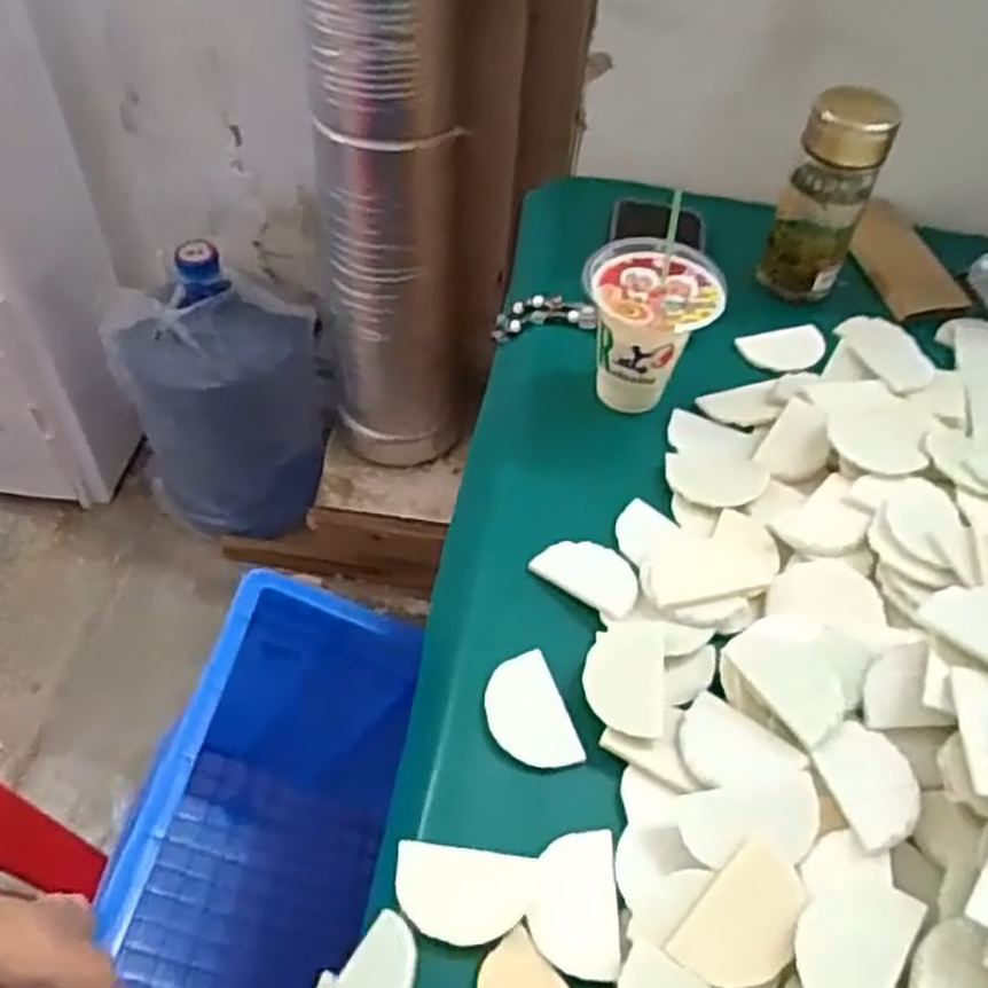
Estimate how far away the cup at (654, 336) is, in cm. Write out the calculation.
Edges: (647, 237), (647, 412)
Physical size ≈ 12.4 cm
Apparent size = 412 - 237 = 175 px
Focal length ≈ 910 px
Distance = focal length × physical size / apparent size = 910 × 12.4 / 175 = 64.5 cm
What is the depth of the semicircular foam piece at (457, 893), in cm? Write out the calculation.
Edges: (394, 886), (535, 886)
Physical size ≈ 6.8 cm
Apparent size = 535 - 394 = 141 px
Distance = focal length × physical size / apparent size = 910 × 6.8 / 141 = 43.9 cm
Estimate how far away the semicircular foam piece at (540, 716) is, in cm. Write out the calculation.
Edges: (507, 659), (554, 769)
Physical size ≈ 6.7 cm
Apparent size = √((554 - 507)² + (769 - 659)²) = 120 px
Distance = focal length × physical size / apparent size = 910 × 6.7 / 120 = 50.8 cm
